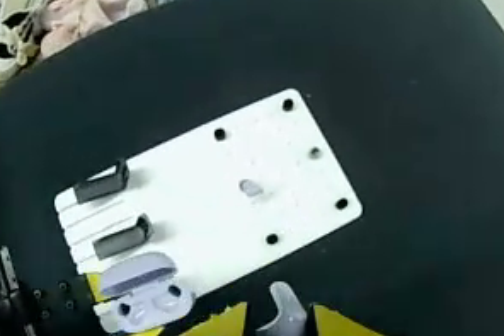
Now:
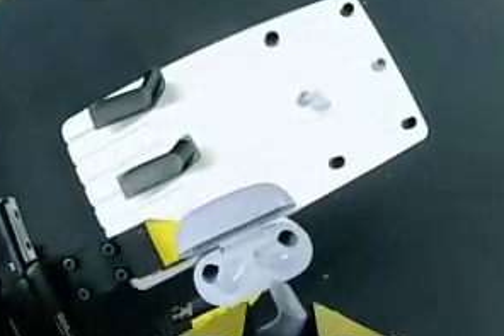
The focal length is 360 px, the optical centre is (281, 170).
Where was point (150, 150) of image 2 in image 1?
[120, 224]
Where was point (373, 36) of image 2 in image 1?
[312, 127]
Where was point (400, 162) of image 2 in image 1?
[334, 238]
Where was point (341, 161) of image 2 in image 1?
[275, 238]
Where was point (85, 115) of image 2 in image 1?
[71, 192]
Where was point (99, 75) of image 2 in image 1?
[85, 159]
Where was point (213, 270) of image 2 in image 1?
[125, 308]
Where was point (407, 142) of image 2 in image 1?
[341, 220]
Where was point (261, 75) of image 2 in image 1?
[211, 166]
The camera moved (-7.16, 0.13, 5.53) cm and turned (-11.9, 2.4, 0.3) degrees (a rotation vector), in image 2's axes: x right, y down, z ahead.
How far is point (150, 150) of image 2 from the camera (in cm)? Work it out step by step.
Match in image 1: (120, 224)
Lens distortion: too large to triangulate
Depth by eye ≈ 28.3 cm
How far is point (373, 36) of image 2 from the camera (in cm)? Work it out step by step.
Match in image 1: (312, 127)
Lens distortion: too large to triangulate
Depth by eye ≈ 31.8 cm
